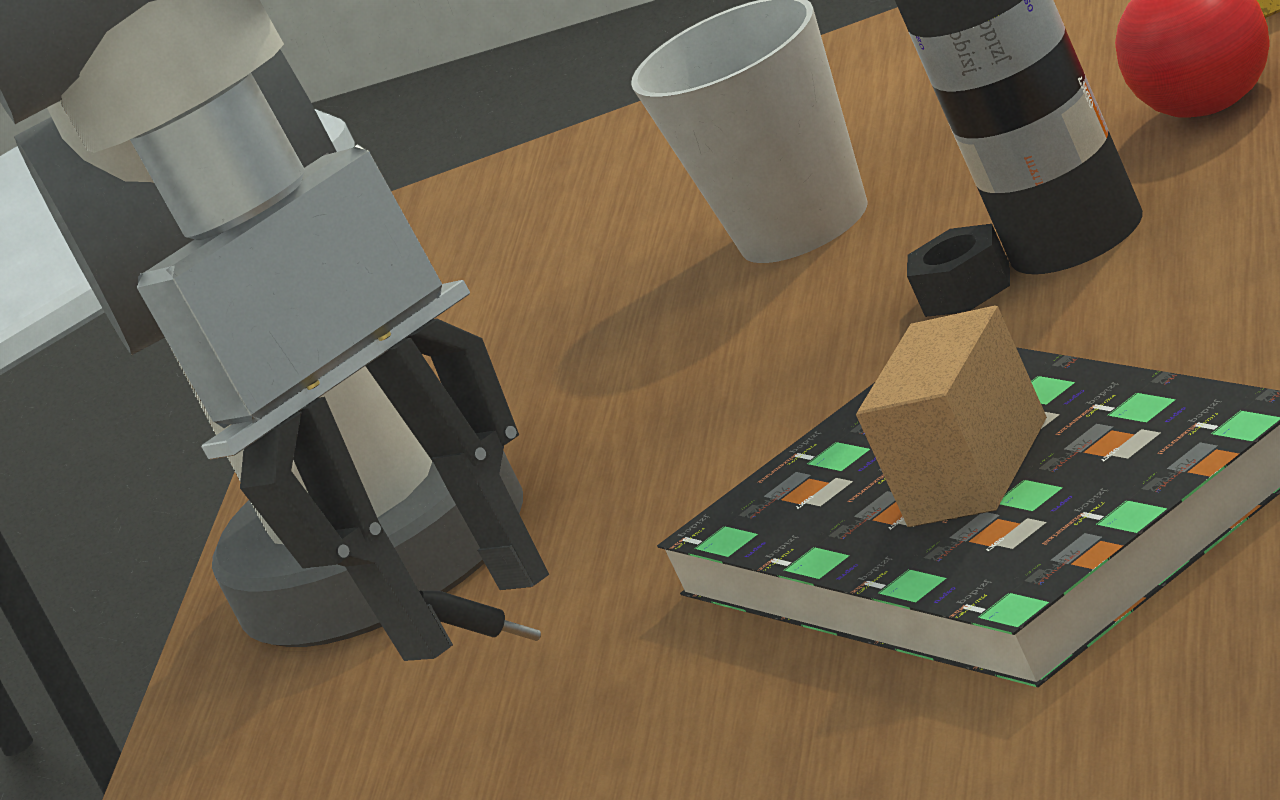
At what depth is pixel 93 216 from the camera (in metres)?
1.906

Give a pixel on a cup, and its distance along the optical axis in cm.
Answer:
(758,126), 210.2 cm

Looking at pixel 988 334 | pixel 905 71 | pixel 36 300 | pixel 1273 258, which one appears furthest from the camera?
pixel 36 300

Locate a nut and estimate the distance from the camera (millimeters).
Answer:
(958, 270), 1998 millimeters

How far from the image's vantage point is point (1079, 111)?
6.504ft

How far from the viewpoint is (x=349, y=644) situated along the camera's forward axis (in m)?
1.972

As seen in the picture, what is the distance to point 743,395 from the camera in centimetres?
202.7

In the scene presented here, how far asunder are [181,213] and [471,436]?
0.132 meters

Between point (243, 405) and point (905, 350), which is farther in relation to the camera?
point (905, 350)

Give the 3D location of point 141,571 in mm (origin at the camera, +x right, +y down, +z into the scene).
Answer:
(-455, 157, 4376)

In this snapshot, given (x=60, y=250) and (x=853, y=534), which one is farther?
(x=60, y=250)

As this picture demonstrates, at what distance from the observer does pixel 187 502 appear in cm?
447.7

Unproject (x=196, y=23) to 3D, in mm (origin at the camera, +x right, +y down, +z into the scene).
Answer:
(-150, -128, 1626)

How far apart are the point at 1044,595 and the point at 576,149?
732mm

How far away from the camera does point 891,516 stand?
1.806 metres

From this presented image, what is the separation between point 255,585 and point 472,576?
0.294 ft

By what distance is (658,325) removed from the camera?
213.5 centimetres

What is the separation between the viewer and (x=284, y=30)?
5341 millimetres

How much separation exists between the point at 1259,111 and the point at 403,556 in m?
0.421
